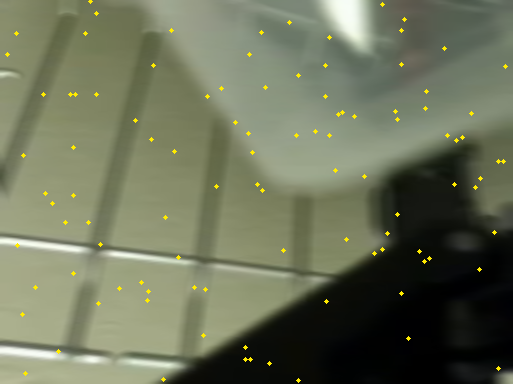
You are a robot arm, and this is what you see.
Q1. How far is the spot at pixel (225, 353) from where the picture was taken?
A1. 10.2 cm

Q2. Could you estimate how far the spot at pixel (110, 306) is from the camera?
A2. 49.5 cm

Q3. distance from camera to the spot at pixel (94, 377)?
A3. 46.5 cm

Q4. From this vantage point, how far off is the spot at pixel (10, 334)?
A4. 47.5 cm

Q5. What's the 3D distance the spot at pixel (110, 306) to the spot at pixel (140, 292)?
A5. 1.7 cm

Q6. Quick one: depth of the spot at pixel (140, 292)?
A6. 50.3 cm

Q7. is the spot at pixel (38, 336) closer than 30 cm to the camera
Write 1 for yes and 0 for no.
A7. 0

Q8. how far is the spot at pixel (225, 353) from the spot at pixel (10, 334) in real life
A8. 39.5 cm

